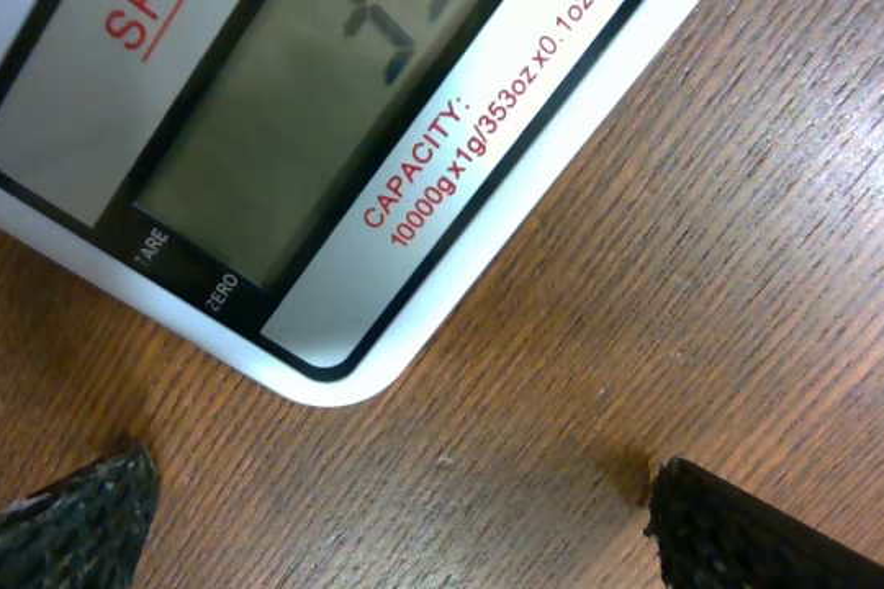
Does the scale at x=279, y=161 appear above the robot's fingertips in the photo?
Yes.
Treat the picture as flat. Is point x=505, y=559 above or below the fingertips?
Below.
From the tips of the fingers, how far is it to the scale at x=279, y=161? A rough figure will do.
6 cm.
